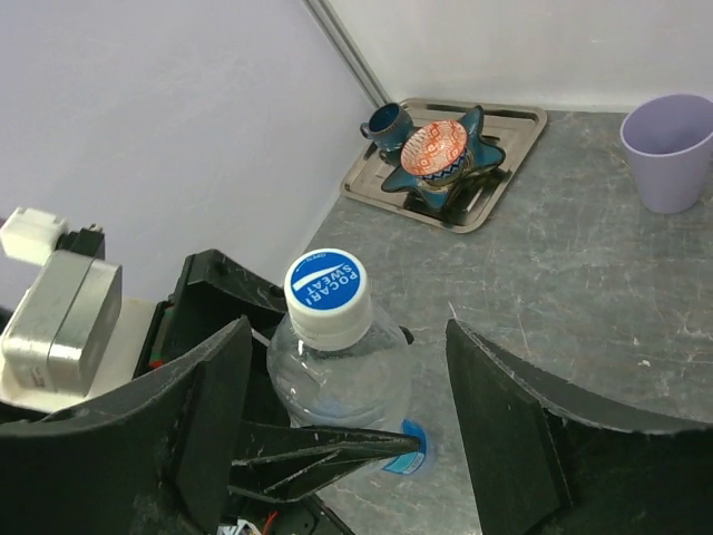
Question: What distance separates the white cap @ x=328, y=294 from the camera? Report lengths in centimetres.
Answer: about 15.1 cm

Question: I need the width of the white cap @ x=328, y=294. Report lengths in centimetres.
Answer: about 2.9 cm

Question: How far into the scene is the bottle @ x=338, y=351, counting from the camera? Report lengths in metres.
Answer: about 0.172 m

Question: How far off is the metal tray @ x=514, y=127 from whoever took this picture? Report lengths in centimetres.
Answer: about 73.8 cm

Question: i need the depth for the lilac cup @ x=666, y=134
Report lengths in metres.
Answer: about 0.504 m

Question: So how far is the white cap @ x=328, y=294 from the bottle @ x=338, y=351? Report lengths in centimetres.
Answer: about 3.2 cm

